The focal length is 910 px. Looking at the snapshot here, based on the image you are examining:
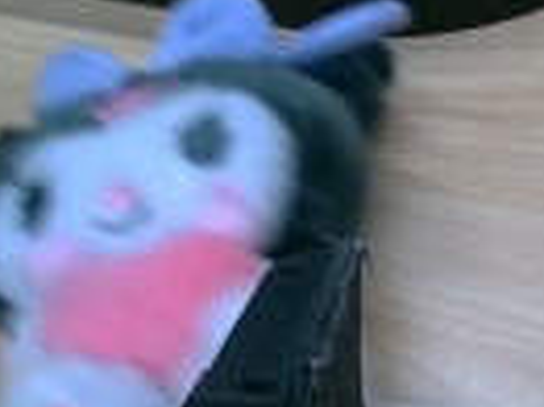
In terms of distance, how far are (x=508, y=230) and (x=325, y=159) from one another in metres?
0.053

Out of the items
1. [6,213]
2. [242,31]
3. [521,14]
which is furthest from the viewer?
[521,14]

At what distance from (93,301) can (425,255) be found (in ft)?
0.266

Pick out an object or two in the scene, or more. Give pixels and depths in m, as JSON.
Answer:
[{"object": "plush", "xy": [143, 251], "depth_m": 0.132}]

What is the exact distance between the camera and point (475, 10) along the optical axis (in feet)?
0.765

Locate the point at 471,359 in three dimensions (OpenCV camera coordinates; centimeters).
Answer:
(3.8, 3.0, 16.7)

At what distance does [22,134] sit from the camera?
0.552 ft

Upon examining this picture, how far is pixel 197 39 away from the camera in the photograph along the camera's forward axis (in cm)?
18.4

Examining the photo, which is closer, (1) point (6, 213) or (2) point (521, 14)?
(1) point (6, 213)

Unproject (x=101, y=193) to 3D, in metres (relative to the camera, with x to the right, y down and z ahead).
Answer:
(-0.026, -0.001, 0.153)

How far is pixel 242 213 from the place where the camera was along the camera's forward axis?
0.135 meters

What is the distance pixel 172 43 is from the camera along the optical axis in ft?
0.613

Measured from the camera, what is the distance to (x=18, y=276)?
15.5 centimetres

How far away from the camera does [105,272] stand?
133 millimetres

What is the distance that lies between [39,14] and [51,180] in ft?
0.477

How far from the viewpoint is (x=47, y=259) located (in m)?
0.151

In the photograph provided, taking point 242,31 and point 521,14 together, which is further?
point 521,14

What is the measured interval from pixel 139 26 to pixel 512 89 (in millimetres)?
112
